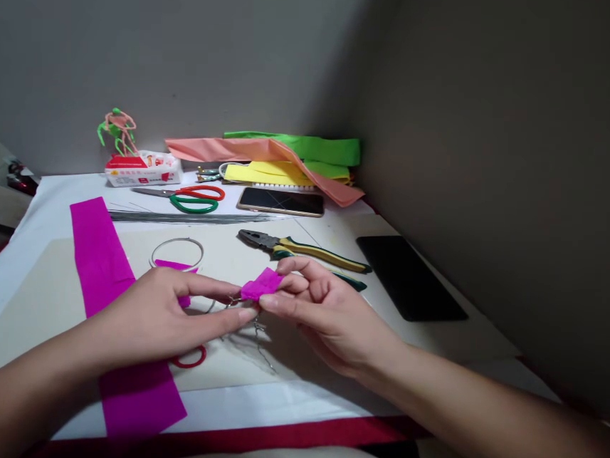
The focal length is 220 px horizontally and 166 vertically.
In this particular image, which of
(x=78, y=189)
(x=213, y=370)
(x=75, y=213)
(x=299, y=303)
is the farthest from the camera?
(x=78, y=189)

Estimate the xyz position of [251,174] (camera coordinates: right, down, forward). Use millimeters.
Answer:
(-119, -168, 507)

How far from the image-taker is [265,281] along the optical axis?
0.192 meters

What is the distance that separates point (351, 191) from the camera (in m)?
0.485

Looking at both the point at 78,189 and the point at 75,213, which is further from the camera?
the point at 78,189

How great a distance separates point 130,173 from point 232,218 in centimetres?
27.2

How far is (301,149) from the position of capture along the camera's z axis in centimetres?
57.1

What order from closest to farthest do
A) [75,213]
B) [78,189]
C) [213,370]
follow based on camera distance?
[213,370], [75,213], [78,189]

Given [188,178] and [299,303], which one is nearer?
[299,303]

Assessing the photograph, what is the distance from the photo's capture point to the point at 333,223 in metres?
0.444

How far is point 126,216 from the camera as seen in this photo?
1.144 feet

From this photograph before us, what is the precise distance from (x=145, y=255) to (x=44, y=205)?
0.350 metres

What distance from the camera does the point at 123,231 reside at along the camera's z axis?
1.028 ft

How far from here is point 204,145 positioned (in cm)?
47.2

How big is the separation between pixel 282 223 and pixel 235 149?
28.0 centimetres

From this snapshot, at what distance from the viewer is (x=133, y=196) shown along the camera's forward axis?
15.60 inches

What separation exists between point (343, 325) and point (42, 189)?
0.712 metres

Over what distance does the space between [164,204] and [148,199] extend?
48 millimetres

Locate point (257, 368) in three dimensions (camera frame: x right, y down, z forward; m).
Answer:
(-0.048, 0.198, 0.234)

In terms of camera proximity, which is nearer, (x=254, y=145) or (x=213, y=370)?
(x=213, y=370)

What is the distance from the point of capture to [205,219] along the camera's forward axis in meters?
0.391

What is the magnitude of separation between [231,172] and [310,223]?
24.5 cm

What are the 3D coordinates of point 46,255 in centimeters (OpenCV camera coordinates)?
(-40.3, 5.7, 24.5)
